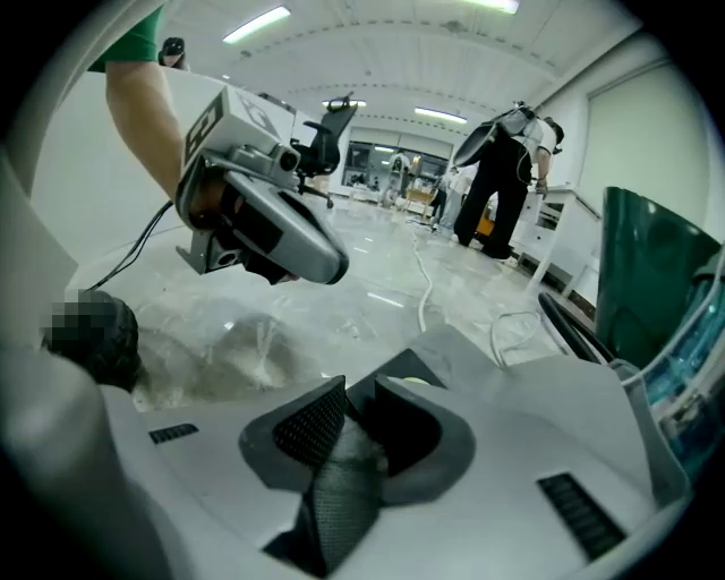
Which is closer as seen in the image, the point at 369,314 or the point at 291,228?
the point at 291,228

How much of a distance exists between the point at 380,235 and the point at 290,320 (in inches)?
25.99

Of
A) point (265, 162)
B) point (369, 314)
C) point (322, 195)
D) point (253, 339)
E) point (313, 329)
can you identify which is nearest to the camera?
point (265, 162)

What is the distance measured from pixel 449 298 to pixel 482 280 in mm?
309

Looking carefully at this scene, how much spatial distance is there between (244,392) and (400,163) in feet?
18.051

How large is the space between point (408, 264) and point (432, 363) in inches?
13.50

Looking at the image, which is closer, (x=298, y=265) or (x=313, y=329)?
(x=298, y=265)

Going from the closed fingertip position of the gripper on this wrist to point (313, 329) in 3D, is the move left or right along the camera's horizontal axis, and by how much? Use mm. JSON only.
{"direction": "left", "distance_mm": 50}

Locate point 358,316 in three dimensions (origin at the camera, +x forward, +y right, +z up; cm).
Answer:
(23.4, -0.3, -3.4)

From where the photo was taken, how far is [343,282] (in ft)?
1.004

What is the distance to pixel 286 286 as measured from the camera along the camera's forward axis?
260mm

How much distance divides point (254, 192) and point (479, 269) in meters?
0.853

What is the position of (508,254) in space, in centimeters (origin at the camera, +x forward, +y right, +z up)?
(110.0, 118.2, 30.3)

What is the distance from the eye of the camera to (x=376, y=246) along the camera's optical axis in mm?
573

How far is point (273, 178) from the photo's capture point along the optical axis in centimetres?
11.6

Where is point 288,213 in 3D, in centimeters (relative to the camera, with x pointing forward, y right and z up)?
(9.1, -4.3, 4.6)

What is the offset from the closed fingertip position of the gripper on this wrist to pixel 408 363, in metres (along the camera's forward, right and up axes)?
(0.070, 0.060, -0.026)

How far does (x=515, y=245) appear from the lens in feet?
4.490

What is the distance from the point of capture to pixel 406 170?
430.7cm

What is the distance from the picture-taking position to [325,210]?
124.4cm

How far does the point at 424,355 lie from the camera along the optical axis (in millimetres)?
190

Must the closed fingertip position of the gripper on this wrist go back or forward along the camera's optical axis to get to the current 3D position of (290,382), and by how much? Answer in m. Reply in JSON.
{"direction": "forward", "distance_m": 0.029}

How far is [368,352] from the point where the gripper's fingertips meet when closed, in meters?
0.080

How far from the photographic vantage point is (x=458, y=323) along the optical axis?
0.271 m

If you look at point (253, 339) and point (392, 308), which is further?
point (392, 308)

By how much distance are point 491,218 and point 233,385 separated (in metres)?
2.845

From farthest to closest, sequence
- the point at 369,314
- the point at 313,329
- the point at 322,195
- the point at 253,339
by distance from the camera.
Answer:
the point at 322,195 → the point at 369,314 → the point at 313,329 → the point at 253,339
